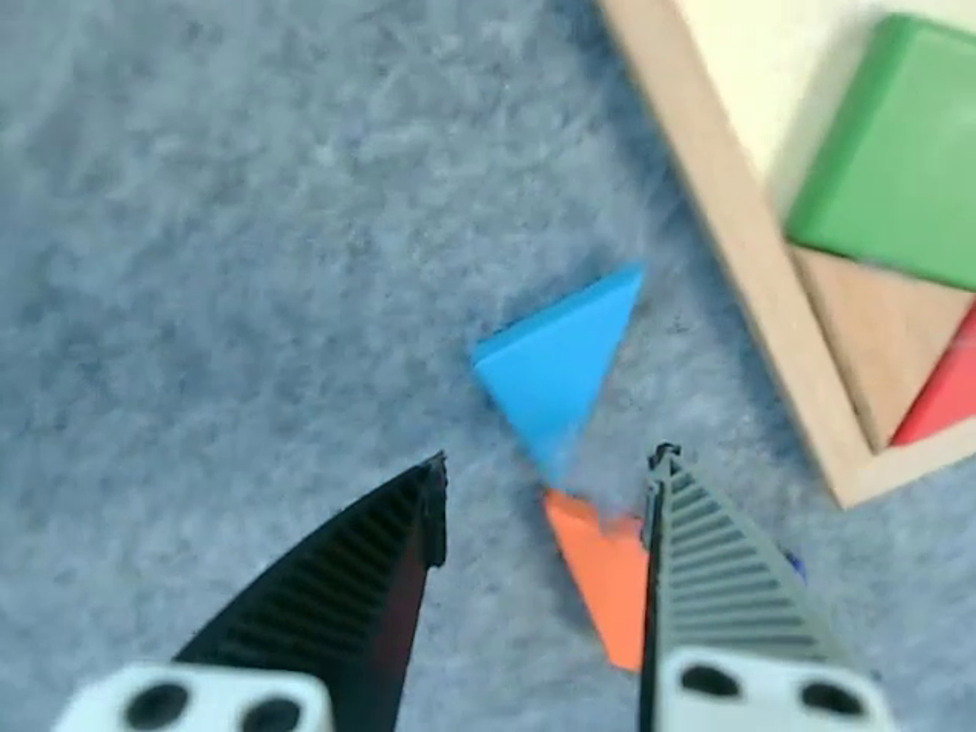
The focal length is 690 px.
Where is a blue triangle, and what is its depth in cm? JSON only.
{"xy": [543, 366], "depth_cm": 12.3}
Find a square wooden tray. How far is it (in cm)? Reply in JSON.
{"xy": [795, 331], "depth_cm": 12.0}
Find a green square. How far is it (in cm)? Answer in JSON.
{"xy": [886, 199], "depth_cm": 10.9}
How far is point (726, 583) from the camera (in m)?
0.089
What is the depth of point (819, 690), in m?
0.072
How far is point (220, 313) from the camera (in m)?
0.127
